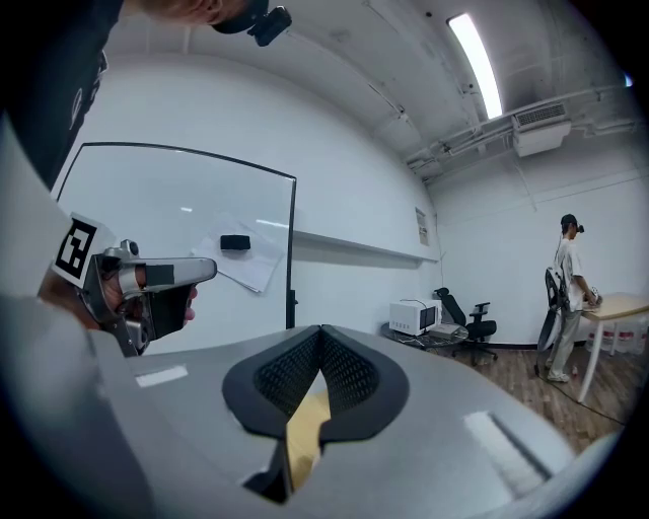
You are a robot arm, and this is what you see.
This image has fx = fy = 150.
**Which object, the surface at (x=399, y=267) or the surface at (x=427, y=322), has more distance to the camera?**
The surface at (x=399, y=267) sits farther back.

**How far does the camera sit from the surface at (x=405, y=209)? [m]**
1.81 m from the camera.

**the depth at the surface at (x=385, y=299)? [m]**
1.55 m or so.

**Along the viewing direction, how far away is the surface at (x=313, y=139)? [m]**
Close to 1.12 m.

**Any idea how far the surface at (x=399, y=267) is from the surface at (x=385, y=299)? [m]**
The distance is about 0.49 m.

